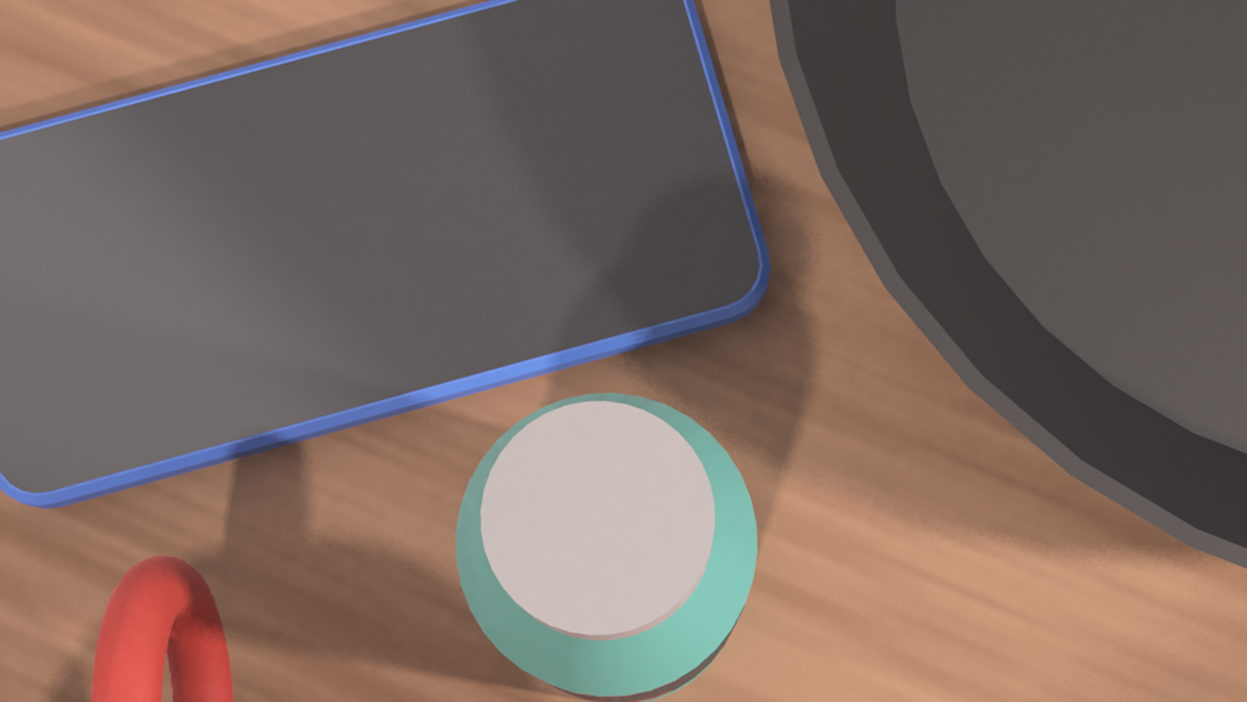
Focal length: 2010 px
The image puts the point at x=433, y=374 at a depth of 35.9 cm.
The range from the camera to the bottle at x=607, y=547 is 25.6 cm.
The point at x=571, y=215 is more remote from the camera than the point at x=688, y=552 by 10.8 cm.
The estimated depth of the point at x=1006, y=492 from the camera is 36.0 cm.
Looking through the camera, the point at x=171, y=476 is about 36.3 cm away.
